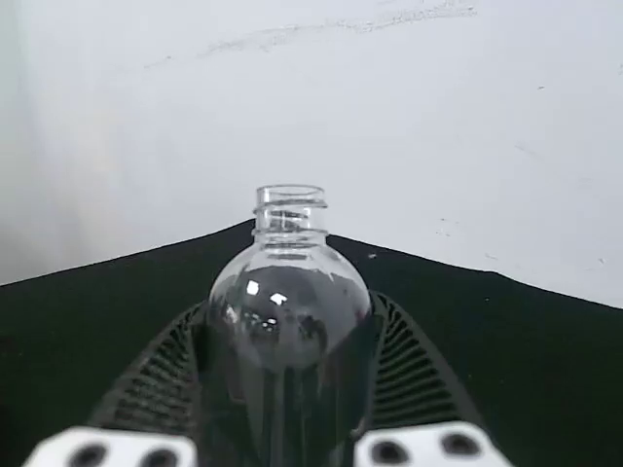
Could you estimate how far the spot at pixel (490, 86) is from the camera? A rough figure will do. 35 centimeters
